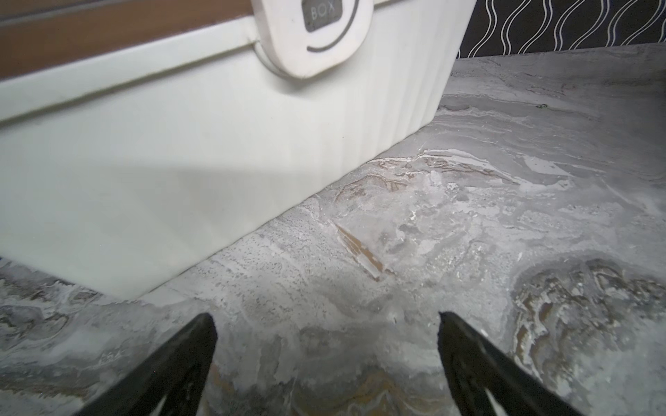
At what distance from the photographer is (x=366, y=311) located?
0.146m

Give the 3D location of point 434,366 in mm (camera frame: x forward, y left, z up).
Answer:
(128, -58, -87)

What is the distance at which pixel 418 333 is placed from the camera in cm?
13.7

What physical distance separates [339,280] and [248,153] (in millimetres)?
97

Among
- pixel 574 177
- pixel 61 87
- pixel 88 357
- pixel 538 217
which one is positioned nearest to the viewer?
pixel 61 87

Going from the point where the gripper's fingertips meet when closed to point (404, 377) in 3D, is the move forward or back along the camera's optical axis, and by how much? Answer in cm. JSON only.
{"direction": "forward", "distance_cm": 3.0}

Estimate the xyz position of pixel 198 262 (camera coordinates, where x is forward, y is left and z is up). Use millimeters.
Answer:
(168, 93, -45)

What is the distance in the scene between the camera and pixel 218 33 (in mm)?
84

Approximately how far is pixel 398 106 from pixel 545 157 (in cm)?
15.5

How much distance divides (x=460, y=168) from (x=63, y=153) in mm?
254

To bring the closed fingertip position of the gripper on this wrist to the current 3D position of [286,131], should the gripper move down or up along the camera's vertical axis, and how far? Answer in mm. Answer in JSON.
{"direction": "up", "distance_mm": 85}

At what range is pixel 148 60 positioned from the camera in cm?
7.8

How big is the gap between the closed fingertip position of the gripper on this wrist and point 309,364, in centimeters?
5.4

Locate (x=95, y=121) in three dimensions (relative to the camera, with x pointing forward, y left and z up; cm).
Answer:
(8.1, 8.1, 2.4)

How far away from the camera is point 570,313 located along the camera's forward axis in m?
0.139

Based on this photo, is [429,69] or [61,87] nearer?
[61,87]

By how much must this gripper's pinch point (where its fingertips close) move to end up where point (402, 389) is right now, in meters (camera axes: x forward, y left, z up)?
(0.027, -0.039, -0.045)

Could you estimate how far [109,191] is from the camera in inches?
3.90

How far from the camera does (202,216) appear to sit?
139 millimetres

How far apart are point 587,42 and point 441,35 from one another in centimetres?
43.1

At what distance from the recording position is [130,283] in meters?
0.143

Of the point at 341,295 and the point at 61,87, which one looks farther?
the point at 341,295

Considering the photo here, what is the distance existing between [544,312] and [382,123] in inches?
6.14

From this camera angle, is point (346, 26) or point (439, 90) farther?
point (439, 90)

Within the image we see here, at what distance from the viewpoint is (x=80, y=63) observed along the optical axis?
6.9cm

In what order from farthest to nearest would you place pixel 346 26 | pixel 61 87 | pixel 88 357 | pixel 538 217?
pixel 538 217, pixel 88 357, pixel 346 26, pixel 61 87

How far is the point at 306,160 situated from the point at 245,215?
5.5 centimetres
